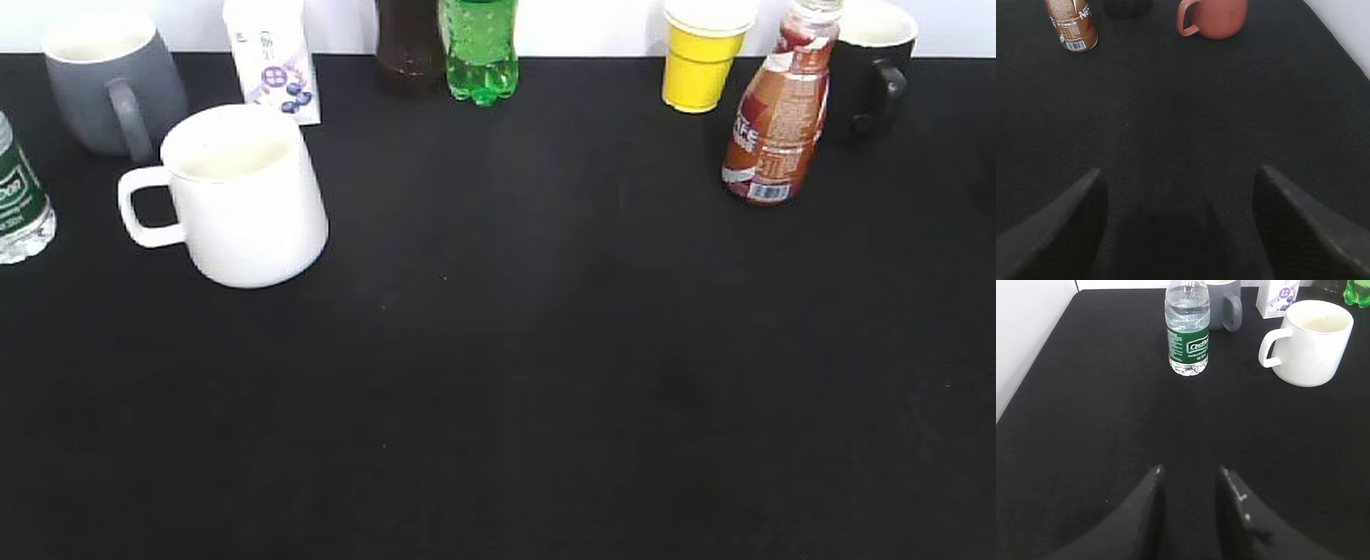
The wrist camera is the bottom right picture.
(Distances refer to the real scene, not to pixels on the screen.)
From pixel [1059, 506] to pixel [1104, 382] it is 182mm.
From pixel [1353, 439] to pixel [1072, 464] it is 320mm.
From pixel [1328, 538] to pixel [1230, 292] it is 353mm.
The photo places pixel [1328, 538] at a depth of 264mm.
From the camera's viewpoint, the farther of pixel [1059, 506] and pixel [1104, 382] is pixel [1104, 382].
